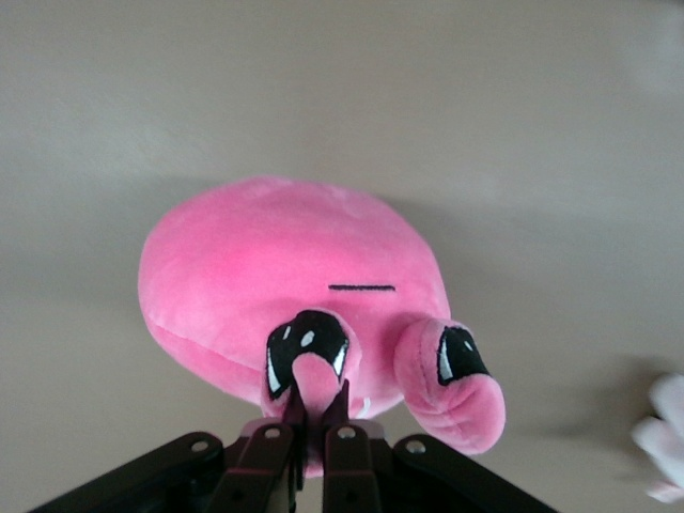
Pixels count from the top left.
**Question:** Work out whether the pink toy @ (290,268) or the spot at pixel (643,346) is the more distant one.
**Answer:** the spot at pixel (643,346)

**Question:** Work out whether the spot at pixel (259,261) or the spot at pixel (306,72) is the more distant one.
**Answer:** the spot at pixel (306,72)

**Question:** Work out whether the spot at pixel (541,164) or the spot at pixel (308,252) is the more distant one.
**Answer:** the spot at pixel (541,164)

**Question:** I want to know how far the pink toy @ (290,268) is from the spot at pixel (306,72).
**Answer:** 246 mm

